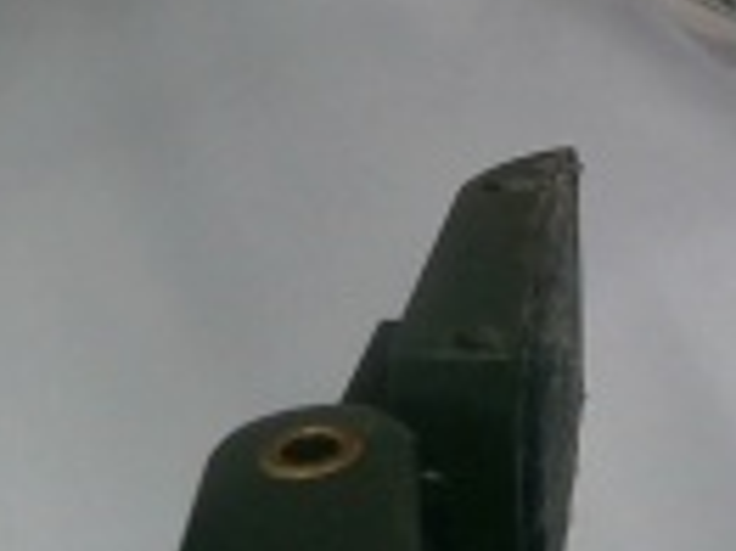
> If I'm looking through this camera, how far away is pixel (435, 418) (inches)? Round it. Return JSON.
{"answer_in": 3}
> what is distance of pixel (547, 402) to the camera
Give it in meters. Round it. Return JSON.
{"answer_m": 0.08}
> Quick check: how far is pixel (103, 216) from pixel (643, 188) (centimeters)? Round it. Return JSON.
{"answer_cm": 11}
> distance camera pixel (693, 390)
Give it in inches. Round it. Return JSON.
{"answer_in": 8}
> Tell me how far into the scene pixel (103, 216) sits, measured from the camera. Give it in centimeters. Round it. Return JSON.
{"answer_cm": 26}
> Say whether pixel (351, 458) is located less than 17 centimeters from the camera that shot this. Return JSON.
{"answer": true}
